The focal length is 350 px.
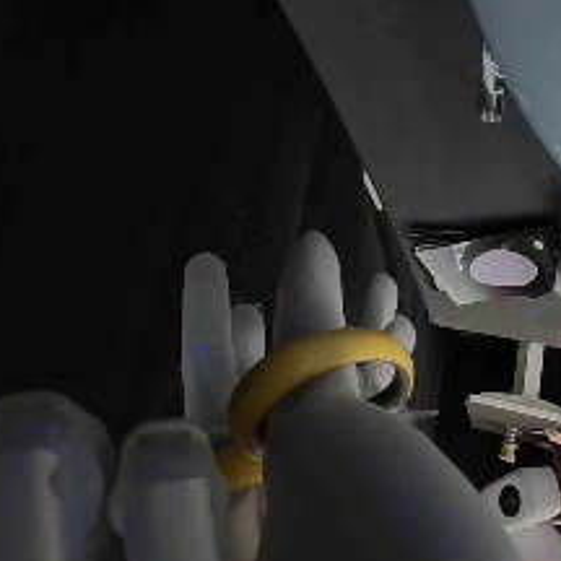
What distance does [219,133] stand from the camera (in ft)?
2.04

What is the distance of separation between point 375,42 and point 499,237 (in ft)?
0.71

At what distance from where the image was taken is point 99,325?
0.46 m

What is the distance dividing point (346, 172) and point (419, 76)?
2.579 feet

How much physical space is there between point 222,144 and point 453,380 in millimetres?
2609

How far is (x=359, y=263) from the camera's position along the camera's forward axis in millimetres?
1096

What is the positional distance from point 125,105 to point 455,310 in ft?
1.92

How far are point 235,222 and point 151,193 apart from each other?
18.0 cm

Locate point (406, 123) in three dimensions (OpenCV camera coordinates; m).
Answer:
(0.103, -0.112, 0.285)

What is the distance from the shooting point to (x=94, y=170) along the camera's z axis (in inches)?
17.49

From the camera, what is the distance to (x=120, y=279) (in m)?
0.48

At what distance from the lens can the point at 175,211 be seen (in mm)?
555

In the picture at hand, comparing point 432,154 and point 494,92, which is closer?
point 494,92

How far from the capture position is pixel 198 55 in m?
0.57

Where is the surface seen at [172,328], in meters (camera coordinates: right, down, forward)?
(-0.175, 0.057, 0.556)

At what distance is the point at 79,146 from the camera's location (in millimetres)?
424

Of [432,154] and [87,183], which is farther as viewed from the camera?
[87,183]

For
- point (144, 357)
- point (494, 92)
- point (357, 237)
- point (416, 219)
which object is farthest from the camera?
point (357, 237)

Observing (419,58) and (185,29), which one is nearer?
(419,58)

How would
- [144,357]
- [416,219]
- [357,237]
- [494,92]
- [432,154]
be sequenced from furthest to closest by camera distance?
[357,237] → [144,357] → [416,219] → [432,154] → [494,92]

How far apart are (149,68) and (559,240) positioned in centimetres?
56.7

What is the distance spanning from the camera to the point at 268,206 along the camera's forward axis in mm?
739

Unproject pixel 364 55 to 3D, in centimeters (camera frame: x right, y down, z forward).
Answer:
(5.8, -13.7, 24.6)
